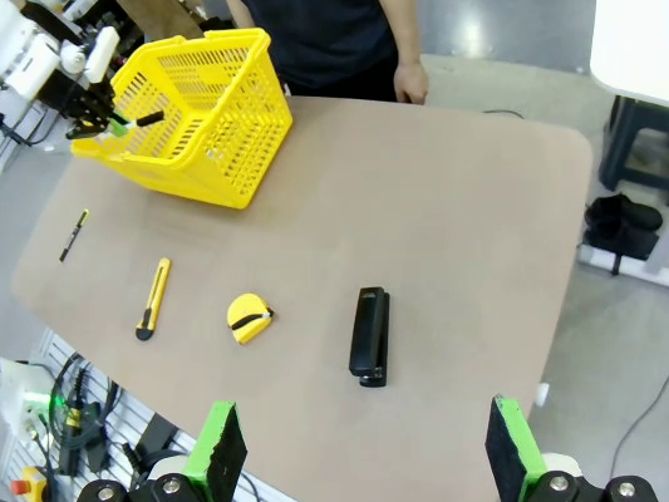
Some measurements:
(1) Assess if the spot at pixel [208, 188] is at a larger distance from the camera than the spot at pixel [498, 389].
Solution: Yep
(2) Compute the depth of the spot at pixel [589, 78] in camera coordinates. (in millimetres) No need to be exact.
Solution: 1655 millimetres
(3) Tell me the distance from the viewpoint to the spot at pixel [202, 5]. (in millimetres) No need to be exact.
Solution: 2700 millimetres
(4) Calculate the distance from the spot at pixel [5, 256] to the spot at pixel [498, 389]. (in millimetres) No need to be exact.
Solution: 3451 millimetres
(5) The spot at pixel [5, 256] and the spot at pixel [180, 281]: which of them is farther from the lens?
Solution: The spot at pixel [5, 256]
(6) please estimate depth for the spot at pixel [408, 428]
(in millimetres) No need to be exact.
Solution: 498 millimetres
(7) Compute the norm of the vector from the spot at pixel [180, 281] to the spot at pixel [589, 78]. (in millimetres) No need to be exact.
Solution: 1820 millimetres
